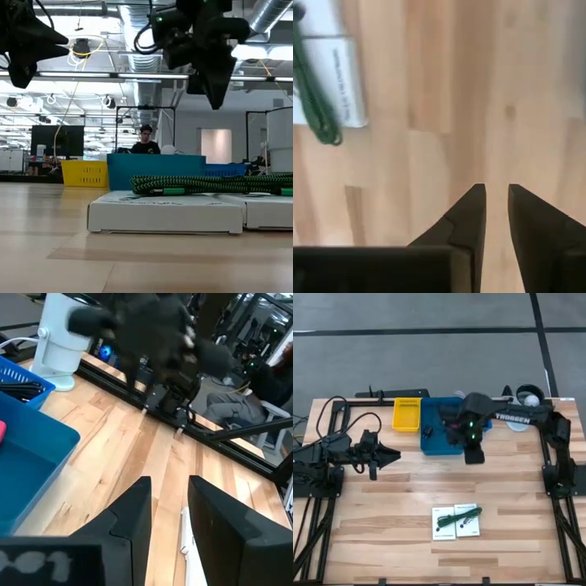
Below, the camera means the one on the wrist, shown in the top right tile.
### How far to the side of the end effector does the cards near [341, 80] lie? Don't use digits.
Fourteen centimetres to the left

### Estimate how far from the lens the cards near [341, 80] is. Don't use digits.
Twenty-five centimetres

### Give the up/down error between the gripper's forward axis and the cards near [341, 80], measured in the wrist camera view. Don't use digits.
Three centimetres up

